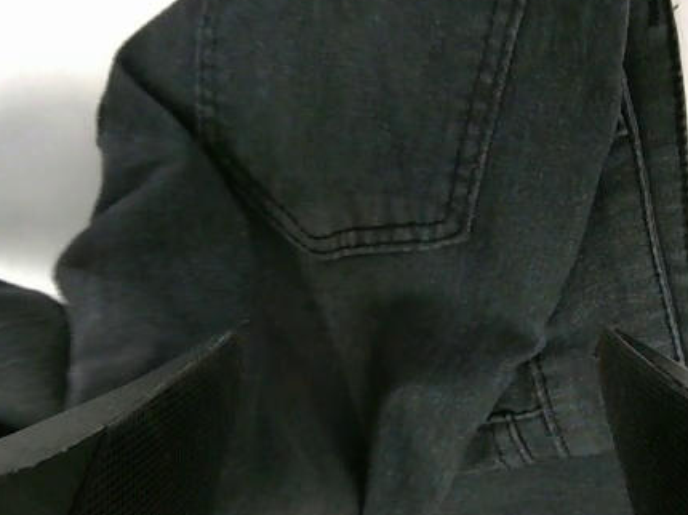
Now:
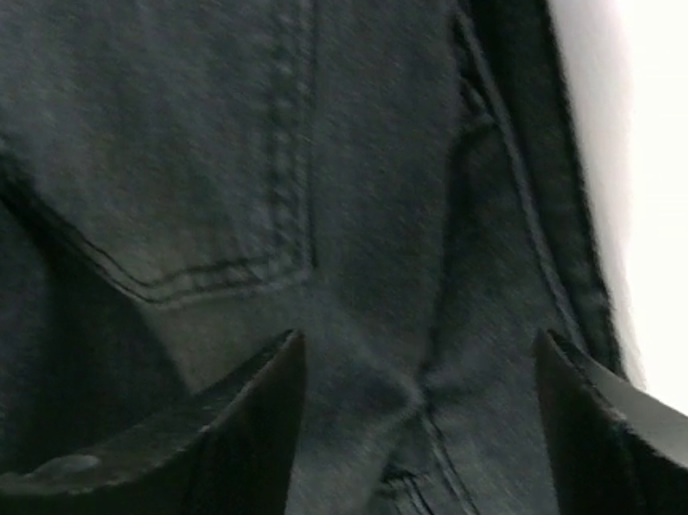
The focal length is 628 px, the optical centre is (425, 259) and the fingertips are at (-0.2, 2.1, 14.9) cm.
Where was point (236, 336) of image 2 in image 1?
[381, 286]
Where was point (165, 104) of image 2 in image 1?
[365, 94]
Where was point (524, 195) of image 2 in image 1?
[646, 194]
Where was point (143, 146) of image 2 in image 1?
[336, 124]
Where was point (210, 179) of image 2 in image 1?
[397, 156]
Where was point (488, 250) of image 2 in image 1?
[608, 233]
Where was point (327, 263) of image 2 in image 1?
[484, 231]
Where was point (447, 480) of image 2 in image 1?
[544, 417]
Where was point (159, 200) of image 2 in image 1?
[341, 169]
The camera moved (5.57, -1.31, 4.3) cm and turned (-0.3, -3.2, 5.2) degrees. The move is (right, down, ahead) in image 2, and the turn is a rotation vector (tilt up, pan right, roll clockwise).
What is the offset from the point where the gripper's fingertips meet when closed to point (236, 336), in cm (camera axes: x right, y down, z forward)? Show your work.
Same point in image 1: (381, 286)
Lens distortion: small
Without the rotation = (381, 286) rotated by (0.3, 3.2, -5.2) degrees = (419, 285)
Parallax in x = 419 - 236 = 183 px
Pixels from centre = 419 - 425 = -6 px
Depth = (focal length * move right - pixels from centre * move ahead) / parallax = (628 * 5.57 - (-6) * 4.3) / 183 = (3497.96 - (-25.8)) / 183 = 3523.76 / 183 = 19.3 cm
Right of the camera = (x - centre x) * depth / focal length = (236 - 425) * 19.3 / 628 = -5.8 cm
Down from the camera = (y - centre y) * depth / focal length = (336 - 259) * 19.3 / 628 = 2.4 cm
From the fingertips = (right, down, depth) - fingertips = (-5.8, 2.4, 19.3) - (-0.2, 2.1, 14.9) = (-5.6, 0.3, 4.4) cm
Between the fingers? no
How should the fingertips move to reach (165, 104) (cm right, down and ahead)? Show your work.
Same point in image 1: (365, 94)
Lens distortion: small
Without the rotation = (365, 94) rotated by (0.3, 3.2, -5.2) degrees = (385, 96)
Parallax in x = 385 - 165 = 220 px
Pixels from centre = 385 - 425 = -40 px
Depth = (focal length * move right - pixels from centre * move ahead) / parallax = (628 * 5.57 - (-40) * 4.3) / 220 = (3497.96 - (-172)) / 220 = 3669.96 / 220 = 16.7 cm
Right of the camera = (x - centre x) * depth / focal length = (165 - 425) * 16.7 / 628 = -6.9 cm
Down from the camera = (y - centre y) * depth / focal length = (104 - 259) * 16.7 / 628 = -4.1 cm
From the fingertips = (right, down, depth) - fingertips = (-6.9, -4.1, 16.7) - (-0.2, 2.1, 14.9) = (-6.7, -6.2, 1.8) cm
Between the fingers? no
